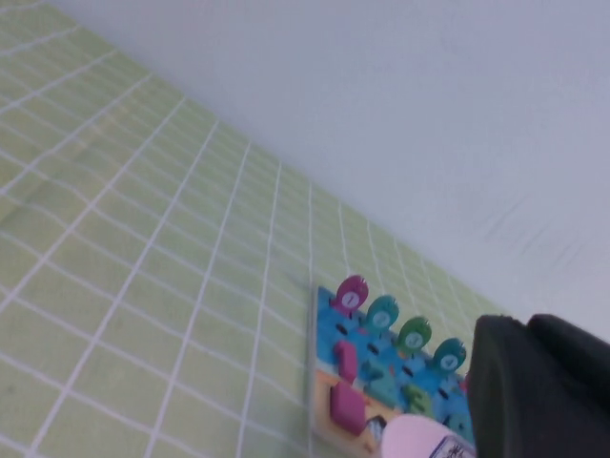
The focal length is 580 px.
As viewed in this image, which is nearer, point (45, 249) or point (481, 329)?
point (481, 329)

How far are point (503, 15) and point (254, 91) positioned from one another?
292 millimetres

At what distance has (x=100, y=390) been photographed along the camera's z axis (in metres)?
0.29

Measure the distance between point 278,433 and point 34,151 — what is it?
26.6 centimetres

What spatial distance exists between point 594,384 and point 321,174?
0.66 metres

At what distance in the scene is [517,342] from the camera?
99mm

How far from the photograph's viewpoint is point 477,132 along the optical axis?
0.70 metres

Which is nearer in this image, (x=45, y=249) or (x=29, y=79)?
(x=45, y=249)

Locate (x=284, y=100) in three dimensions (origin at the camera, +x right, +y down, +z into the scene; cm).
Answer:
(-1.8, -16.5, 69.9)

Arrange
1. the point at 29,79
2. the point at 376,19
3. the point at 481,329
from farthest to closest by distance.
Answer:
the point at 376,19, the point at 29,79, the point at 481,329

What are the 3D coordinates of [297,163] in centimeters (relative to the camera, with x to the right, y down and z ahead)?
(-0.2, -9.4, 73.7)

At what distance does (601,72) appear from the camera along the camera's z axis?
0.66m

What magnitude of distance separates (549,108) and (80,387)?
60.6 cm

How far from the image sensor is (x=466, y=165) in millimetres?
723

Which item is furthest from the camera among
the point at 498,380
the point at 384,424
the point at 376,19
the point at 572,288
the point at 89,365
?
the point at 572,288

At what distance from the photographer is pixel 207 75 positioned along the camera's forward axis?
0.69 metres

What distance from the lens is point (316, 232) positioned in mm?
666

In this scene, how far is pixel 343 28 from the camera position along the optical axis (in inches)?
25.73

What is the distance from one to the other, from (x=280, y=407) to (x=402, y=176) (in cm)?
42.9

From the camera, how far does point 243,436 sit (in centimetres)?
33.6

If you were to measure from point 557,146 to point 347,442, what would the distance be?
0.49 metres

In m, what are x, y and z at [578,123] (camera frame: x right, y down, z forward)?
(0.329, -0.134, 0.688)
